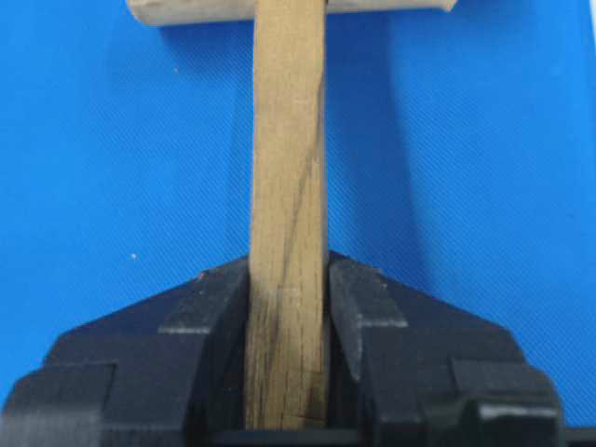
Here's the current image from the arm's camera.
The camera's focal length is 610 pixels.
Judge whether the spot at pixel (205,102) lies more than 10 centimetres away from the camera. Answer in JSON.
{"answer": true}
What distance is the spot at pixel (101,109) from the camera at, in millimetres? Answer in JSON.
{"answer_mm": 204}
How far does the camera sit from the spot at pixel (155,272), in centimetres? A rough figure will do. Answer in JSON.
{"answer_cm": 18}
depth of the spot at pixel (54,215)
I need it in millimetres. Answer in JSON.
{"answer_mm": 193}
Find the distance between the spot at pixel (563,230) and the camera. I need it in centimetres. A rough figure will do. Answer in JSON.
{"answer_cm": 17}
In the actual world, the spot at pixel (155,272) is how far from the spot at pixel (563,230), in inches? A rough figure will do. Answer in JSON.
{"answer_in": 5}
